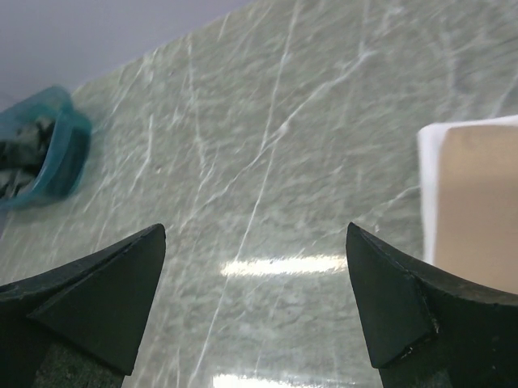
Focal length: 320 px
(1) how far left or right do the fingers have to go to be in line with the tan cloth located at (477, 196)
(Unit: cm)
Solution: Best guess: 18.4 centimetres to the right.
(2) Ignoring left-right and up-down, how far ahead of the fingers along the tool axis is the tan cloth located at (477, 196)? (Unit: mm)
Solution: Still 89 millimetres.
